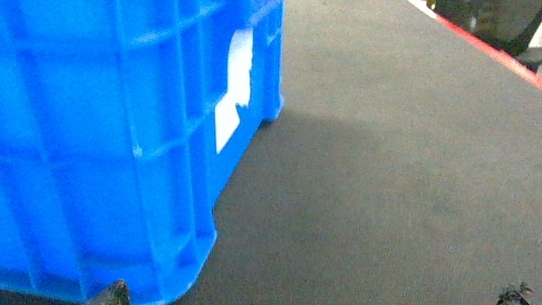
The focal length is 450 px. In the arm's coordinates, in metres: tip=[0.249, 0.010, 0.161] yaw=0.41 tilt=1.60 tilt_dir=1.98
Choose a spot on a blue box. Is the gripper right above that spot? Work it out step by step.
Blue box: pixel (98, 63)
Where the gripper would land: below the image
Offset right in the image: about -0.078 m
Offset up in the image: about 0.093 m
Image right, in the arm's axes = (cos(yaw), sin(yaw)) = (cos(0.41), sin(0.41)) = (0.917, 0.399)
Image up, in the arm's axes = (-sin(yaw), cos(yaw)) = (-0.399, 0.917)
Move = offset right * image right + offset up * image up = -0.078 * (0.917, 0.399) + 0.093 * (-0.399, 0.917) = (-0.109, 0.054) m
Goal = tip + move = (0.249, 0.010) + (-0.109, 0.054) = (0.140, 0.064) m
Distance to move = sqrt((-0.109)^2 + 0.054^2) = 0.122 m
Lined up (within 0.02 m)? 0.122 >= 0.02, so no
